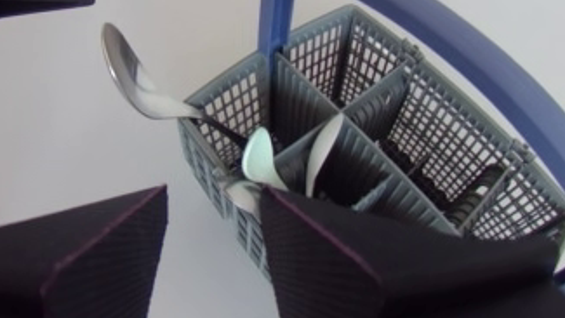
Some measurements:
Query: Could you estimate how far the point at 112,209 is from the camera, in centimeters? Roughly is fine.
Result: 8
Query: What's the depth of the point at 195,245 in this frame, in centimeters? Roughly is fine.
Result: 31
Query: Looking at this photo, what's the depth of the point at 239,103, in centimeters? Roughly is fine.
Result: 27
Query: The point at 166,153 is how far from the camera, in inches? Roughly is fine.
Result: 14
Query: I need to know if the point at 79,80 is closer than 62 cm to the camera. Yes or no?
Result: Yes
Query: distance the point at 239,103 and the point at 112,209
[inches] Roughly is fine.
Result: 8
